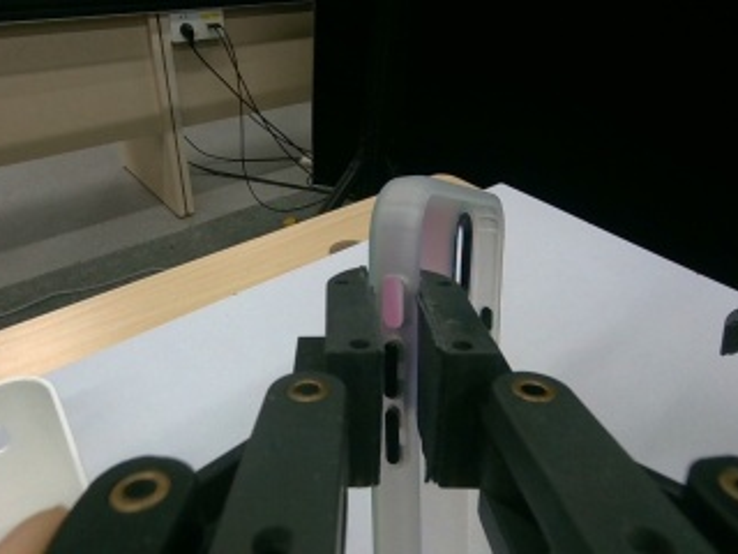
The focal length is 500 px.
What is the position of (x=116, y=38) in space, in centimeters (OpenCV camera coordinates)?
(-70.9, -67.0, 136.6)

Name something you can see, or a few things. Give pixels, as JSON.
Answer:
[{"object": "case", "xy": [437, 266]}]

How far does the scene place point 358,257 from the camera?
0.509 m

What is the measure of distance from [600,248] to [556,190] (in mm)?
648

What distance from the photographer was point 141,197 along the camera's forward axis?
6.251ft

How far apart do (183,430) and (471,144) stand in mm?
1131

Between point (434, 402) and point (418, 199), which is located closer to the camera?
point (434, 402)

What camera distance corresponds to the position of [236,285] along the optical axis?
491mm

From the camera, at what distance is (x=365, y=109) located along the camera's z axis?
4.807 ft

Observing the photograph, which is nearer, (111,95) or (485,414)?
(485,414)

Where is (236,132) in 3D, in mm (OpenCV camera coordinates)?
(-617, -669, 2299)

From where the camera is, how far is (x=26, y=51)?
1253 mm

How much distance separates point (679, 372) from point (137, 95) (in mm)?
1568

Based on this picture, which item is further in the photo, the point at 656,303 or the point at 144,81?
the point at 144,81

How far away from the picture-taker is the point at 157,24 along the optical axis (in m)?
1.390

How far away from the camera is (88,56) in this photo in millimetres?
1346

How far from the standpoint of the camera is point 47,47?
1275 millimetres

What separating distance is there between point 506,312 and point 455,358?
39.4 centimetres
